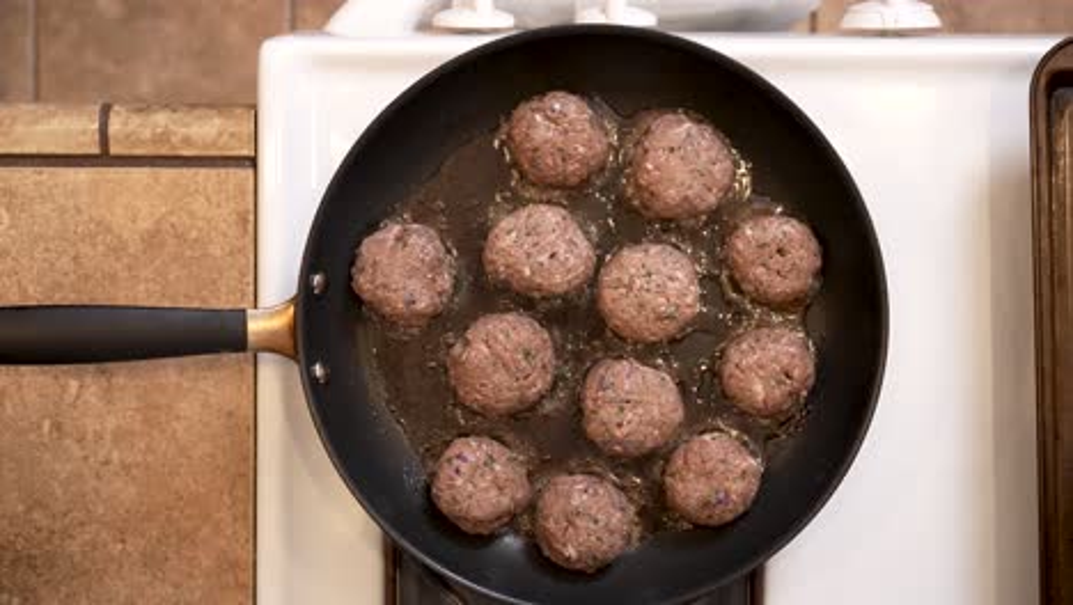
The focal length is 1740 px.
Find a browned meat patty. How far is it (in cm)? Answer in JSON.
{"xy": [539, 253], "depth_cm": 90.6}
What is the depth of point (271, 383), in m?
0.93
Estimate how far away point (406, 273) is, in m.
0.91
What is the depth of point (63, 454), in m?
0.95
